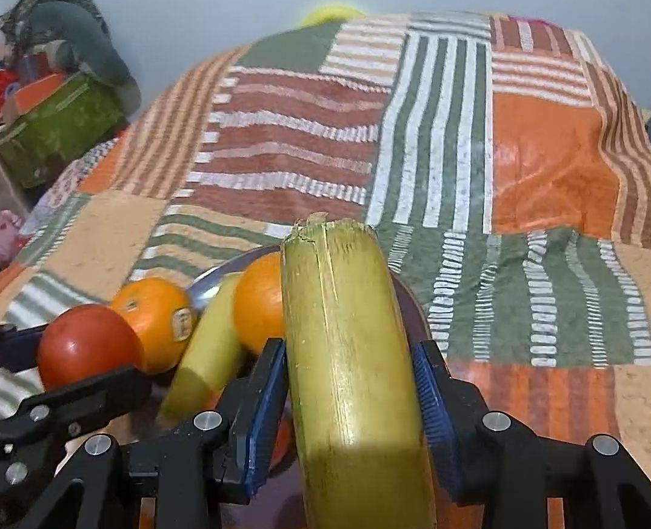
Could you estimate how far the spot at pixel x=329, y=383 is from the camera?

98 millimeters

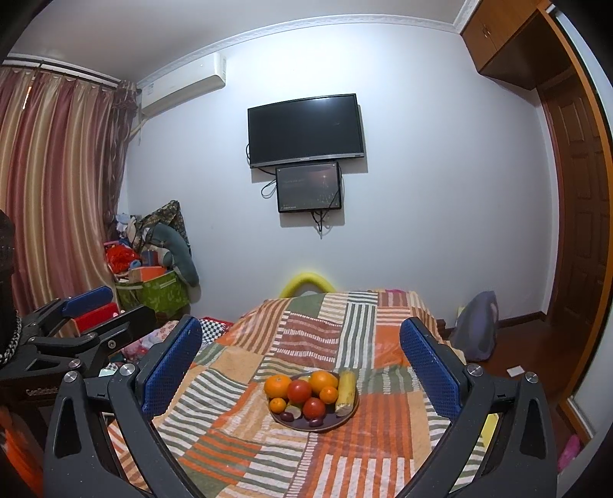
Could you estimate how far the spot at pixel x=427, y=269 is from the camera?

1411 millimeters

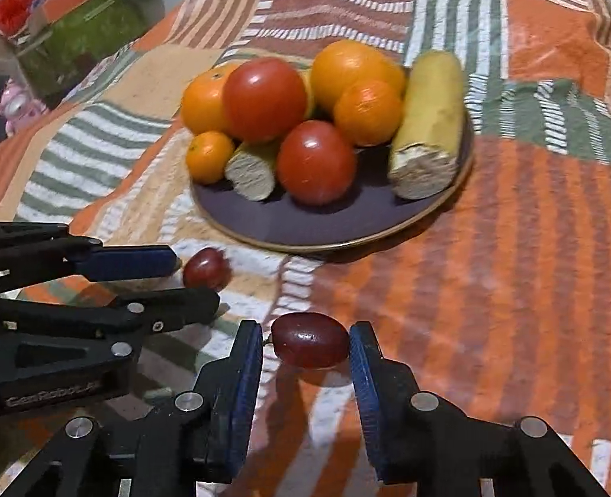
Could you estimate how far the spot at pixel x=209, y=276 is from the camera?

186 millimeters

